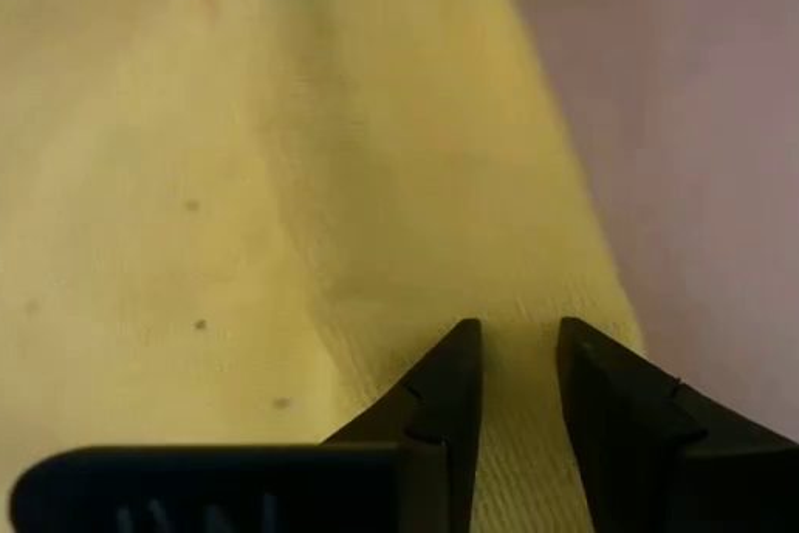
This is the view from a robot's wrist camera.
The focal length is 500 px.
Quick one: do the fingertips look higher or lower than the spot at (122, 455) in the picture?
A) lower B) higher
B
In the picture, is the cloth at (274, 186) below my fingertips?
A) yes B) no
B
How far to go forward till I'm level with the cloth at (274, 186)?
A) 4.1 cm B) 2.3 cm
B
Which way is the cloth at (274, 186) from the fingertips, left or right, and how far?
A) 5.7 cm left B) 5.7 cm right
A
